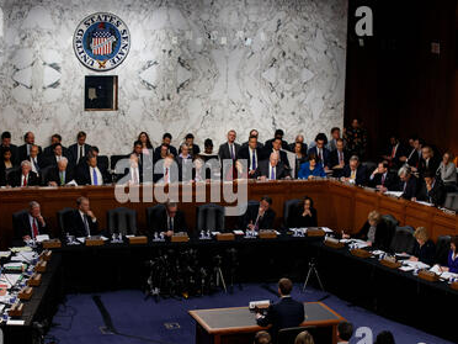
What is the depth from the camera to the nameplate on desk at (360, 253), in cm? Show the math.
Edges: (350, 250), (371, 255)
Actual size parallel to the image plane ≈ 33.9 cm
Size in the image = √((371 - 350)² + (255 - 250)²) = 22 px
Focal length ≈ 780 px
Depth = focal length × actual size / size in the image = 780 × 33.9 / 22 = 1201.9 cm
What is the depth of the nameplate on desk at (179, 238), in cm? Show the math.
Edges: (170, 237), (189, 237)
Actual size parallel to the image plane ≈ 30.3 cm
Size in the image = 189 - 170 = 19 px
Depth = focal length × actual size / size in the image = 780 × 30.3 / 19 = 1243.9 cm
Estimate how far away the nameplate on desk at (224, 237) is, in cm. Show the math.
Edges: (215, 237), (235, 236)
Actual size parallel to the image plane ≈ 32.5 cm
Size in the image = √((235 - 215)² + (237 - 236)²) = 20 px
Depth = focal length × actual size / size in the image = 780 × 32.5 / 20 = 1267.5 cm
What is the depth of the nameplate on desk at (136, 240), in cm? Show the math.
Edges: (128, 240), (148, 239)
Actual size parallel to the image plane ≈ 31.7 cm
Size in the image = √((148 - 128)² + (240 - 239)²) = 20 px
Depth = focal length × actual size / size in the image = 780 × 31.7 / 20 = 1236.3 cm
